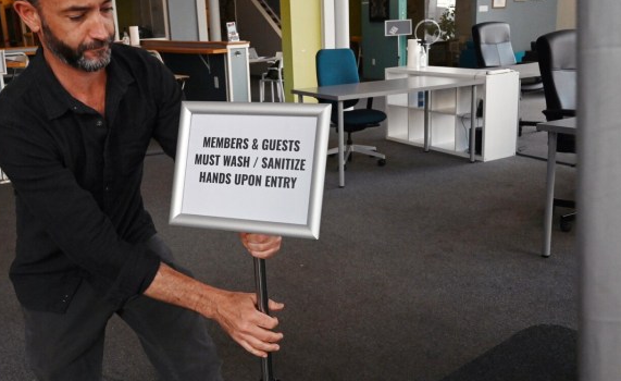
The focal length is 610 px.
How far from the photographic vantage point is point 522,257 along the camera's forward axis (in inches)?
131

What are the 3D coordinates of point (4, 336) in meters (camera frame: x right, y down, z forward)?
(-1.35, 0.65, 2.63)

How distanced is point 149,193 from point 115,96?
3.54 m

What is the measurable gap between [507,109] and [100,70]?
15.3 feet

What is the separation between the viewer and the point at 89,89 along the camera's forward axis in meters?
1.39

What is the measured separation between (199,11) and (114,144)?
10.7m

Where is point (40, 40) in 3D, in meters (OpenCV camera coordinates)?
(-0.61, -0.34, 1.35)

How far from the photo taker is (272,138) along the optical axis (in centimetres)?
109

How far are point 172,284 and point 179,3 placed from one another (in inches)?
427

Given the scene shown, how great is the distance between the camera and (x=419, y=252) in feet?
11.2

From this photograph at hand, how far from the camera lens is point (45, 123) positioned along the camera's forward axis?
130cm

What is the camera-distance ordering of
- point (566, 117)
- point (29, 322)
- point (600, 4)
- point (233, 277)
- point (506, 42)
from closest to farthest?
point (600, 4), point (29, 322), point (233, 277), point (566, 117), point (506, 42)

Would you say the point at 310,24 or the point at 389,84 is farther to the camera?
the point at 310,24

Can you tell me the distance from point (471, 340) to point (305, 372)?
2.28ft

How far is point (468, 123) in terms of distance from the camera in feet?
19.0

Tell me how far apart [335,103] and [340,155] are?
0.48 metres

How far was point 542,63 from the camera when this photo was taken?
3957 mm

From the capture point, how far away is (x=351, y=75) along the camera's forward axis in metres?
5.47

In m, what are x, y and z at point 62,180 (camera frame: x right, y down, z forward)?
(-0.51, -0.02, 1.24)

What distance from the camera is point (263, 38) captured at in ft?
44.1

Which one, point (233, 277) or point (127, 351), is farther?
point (233, 277)

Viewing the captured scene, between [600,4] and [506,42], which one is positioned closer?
[600,4]

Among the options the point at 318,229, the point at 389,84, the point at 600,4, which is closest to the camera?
the point at 600,4
